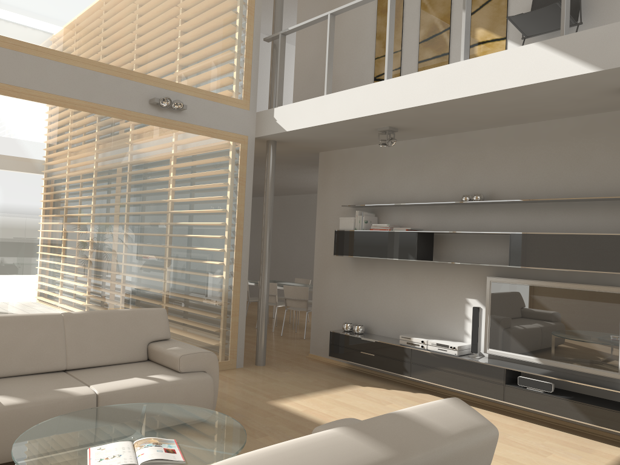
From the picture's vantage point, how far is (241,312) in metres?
6.24

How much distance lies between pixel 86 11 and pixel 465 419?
4843mm

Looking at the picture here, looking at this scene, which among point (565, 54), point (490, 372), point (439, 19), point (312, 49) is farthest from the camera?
point (312, 49)

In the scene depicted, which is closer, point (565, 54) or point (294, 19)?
point (565, 54)

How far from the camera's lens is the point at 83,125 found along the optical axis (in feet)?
16.4

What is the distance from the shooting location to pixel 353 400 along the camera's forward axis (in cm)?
512

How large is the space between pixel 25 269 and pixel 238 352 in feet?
8.17

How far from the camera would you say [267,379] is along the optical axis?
5771 millimetres

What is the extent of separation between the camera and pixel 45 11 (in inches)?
188

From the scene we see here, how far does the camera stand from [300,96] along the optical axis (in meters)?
7.46

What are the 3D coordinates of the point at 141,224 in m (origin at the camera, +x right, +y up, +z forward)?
(-1.69, 0.08, 5.40)

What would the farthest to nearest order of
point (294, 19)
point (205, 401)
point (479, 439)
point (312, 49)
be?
point (294, 19), point (312, 49), point (205, 401), point (479, 439)

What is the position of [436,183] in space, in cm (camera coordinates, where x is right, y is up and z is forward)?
(136, 52, 574)

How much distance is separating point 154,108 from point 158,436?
356 centimetres

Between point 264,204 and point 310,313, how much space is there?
5653mm

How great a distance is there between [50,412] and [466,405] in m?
2.56

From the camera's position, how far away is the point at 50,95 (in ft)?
15.7

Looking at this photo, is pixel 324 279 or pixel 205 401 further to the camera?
pixel 324 279

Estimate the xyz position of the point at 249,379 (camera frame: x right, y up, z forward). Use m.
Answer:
(-0.64, -1.57, 5.71)

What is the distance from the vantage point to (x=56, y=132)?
15.9 ft

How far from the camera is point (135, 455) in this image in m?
2.62

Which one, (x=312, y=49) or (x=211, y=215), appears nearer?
(x=211, y=215)

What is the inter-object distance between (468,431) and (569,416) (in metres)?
2.86
